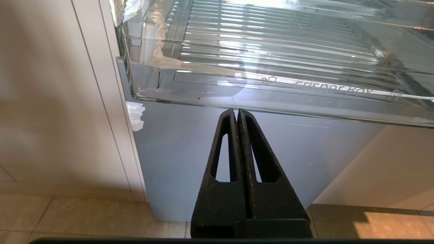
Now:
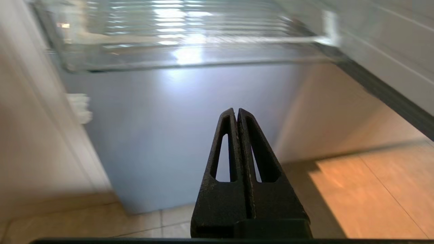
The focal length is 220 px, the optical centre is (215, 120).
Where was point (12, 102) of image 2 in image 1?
[76, 97]
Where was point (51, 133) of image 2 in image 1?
[103, 130]
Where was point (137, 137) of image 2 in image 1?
[183, 153]
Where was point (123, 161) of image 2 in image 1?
[164, 172]
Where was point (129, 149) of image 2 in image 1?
[173, 163]
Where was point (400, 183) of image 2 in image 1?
out of view
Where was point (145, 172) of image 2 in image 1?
[183, 186]
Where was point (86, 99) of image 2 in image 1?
[143, 109]
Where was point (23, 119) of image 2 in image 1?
[82, 114]
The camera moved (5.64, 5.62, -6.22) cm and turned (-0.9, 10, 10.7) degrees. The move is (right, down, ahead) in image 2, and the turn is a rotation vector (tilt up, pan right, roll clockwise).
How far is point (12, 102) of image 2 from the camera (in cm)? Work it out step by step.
In image 1: (76, 97)
Lens distortion: small
Without the rotation = (76, 97) rotated by (0.9, -10, -10.7) degrees = (12, 124)
Disparity in y = 124 − 102 = 22 px
Pixels from centre = 124 − 120 = 4 px
Depth = (focal length × move down − pixels from centre × move ahead) / disparity = (220 × 5.62 − 4 × (-6.22)) / 22 = (1236.4 − (-24.88)) / 22 = 1261.28 / 22 = 57.3 cm
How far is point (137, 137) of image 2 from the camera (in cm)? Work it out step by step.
In image 1: (183, 153)
Lens distortion: small
Without the rotation = (183, 153) rotated by (0.9, -10, -10.7) degrees = (149, 160)
Disparity in y = 160 − 137 = 23 px
Pixels from centre = 160 − 120 = 40 px
Depth = (focal length × move down − pixels from centre × move ahead) / disparity = (220 × 5.62 − 40 × (-6.22)) / 23 = (1236.4 − (-248.8)) / 23 = 1485.2 / 23 = 64.6 cm
